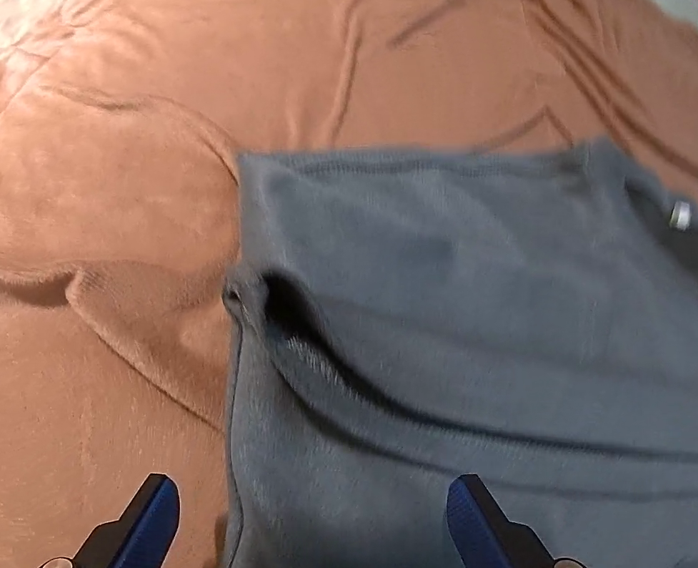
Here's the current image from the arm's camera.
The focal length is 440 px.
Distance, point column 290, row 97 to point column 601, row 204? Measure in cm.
19.5 centimeters.
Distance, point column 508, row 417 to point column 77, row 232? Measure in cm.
21.0 centimeters.
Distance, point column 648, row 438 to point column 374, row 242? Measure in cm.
16.2 centimeters.
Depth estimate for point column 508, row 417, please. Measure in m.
0.161 meters.
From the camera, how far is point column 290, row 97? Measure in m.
0.242 meters.
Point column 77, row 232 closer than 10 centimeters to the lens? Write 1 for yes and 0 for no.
0
